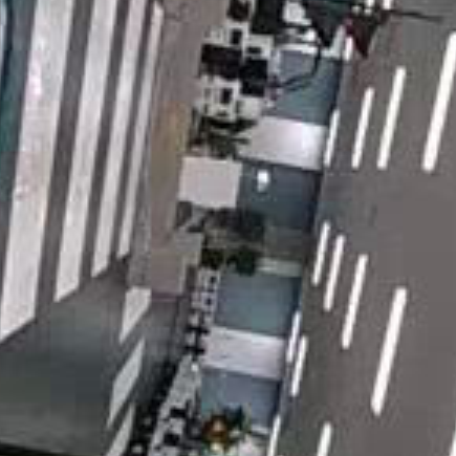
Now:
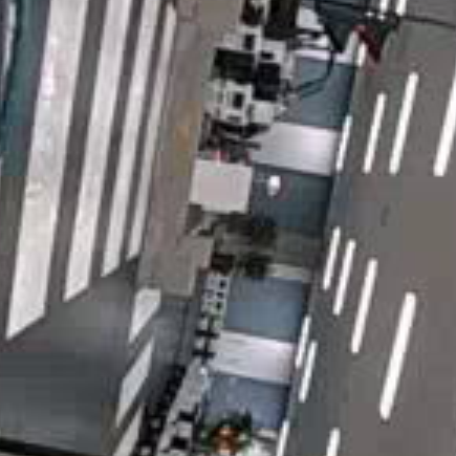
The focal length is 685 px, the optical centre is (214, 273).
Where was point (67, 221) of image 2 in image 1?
[56, 224]
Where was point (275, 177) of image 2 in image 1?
[263, 172]
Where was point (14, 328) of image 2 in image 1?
[3, 332]
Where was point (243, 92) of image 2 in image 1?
[231, 88]
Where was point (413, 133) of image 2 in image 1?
[401, 128]
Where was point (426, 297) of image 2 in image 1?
[416, 292]
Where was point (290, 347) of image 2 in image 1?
[281, 342]
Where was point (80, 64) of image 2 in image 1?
[67, 63]
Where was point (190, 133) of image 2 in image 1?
[178, 133]
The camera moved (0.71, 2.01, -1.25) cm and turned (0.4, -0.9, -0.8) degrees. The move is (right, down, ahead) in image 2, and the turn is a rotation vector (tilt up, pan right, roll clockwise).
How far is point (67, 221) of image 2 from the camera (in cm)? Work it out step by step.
Same point in image 1: (56, 224)
Lens distortion: small
Corrected for the turn = (56, 224) rotated by (-0.4, 0.9, 0.8) degrees = (68, 227)
Disparity in y = 227 - 221 = 6 px, too small to triangulate
Depth ≈ 393.8 cm
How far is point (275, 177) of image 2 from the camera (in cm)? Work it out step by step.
Same point in image 1: (263, 172)
Lens distortion: small
Corrected for the turn = (263, 172) rotated by (-0.4, 0.9, 0.8) degrees = (275, 178)
Disparity in y = 178 - 177 = 1 px, too small to triangulate
Depth ≈ 1401.4 cm
